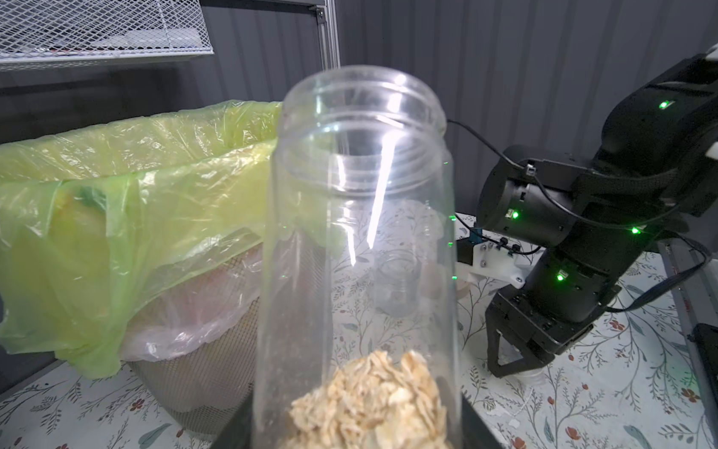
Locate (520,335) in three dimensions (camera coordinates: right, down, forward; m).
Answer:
(0.145, 0.094, 0.260)

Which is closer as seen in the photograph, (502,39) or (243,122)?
(243,122)

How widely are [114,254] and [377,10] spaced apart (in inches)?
27.89

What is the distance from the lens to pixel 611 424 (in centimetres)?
29.8

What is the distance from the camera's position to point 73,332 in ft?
0.552

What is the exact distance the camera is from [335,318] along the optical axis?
6.7 cm

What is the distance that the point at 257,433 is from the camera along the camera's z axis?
0.064m

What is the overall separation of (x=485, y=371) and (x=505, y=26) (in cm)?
55.4

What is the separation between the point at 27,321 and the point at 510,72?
2.318 ft

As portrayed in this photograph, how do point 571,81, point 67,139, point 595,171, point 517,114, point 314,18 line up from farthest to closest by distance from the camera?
point 314,18, point 517,114, point 571,81, point 67,139, point 595,171

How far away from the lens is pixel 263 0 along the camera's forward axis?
1.946 ft

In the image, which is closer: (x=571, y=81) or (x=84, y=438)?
(x=84, y=438)

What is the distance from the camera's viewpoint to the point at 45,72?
1.214 ft

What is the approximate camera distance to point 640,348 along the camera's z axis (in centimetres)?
36.8

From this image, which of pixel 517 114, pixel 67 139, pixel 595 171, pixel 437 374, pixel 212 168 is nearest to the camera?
pixel 437 374

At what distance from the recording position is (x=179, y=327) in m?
0.201

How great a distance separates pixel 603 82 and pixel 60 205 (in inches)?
27.60

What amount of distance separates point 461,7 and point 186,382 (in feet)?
2.319

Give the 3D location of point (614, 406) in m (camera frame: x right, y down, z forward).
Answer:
(0.275, 0.184, 0.311)

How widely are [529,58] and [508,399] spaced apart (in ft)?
1.759

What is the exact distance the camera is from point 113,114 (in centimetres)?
43.6

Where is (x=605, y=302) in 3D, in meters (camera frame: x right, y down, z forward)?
(0.203, 0.061, 0.239)

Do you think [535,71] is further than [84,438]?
Yes
